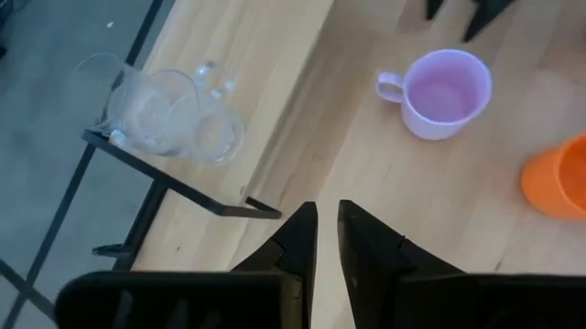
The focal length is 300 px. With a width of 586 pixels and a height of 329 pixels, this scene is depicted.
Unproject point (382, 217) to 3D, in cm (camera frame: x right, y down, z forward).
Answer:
(11.6, 6.6, 39.7)

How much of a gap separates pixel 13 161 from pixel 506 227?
2428 millimetres

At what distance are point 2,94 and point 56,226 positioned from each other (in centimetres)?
99.8

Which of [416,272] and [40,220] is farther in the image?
[40,220]

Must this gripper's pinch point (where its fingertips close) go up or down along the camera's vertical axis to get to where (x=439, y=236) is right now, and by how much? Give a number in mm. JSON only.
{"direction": "down", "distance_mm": 68}

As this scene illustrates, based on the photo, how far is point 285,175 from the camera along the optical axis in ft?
1.450

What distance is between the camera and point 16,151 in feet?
5.833

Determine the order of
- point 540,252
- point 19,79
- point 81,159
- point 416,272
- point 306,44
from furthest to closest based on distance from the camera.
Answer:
1. point 19,79
2. point 81,159
3. point 540,252
4. point 306,44
5. point 416,272

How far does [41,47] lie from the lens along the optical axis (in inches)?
71.95

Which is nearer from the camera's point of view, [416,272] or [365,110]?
[416,272]

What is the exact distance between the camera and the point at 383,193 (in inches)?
15.79

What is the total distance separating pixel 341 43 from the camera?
1.476 ft

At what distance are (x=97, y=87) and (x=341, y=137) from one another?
1.763 m

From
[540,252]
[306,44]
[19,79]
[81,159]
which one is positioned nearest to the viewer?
[306,44]

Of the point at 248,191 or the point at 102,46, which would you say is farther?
the point at 102,46

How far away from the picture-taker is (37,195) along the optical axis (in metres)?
1.686

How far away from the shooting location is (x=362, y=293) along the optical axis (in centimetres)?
7.6

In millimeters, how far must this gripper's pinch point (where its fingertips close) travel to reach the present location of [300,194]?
323

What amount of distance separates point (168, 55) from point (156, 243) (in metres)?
0.305

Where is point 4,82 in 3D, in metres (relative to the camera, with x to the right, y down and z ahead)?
(-1.860, -0.544, 1.876)

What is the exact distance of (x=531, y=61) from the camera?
1.234 ft

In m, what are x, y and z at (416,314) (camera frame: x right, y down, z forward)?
(0.019, 0.024, 0.047)

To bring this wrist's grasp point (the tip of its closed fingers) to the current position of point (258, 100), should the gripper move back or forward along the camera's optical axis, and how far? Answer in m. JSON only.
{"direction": "forward", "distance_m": 0.198}

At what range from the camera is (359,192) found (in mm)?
410

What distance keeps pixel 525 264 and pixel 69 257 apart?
6.377 ft

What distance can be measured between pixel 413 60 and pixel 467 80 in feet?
0.309

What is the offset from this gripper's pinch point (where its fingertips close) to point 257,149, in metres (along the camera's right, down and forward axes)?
(-0.048, -0.038, 0.190)
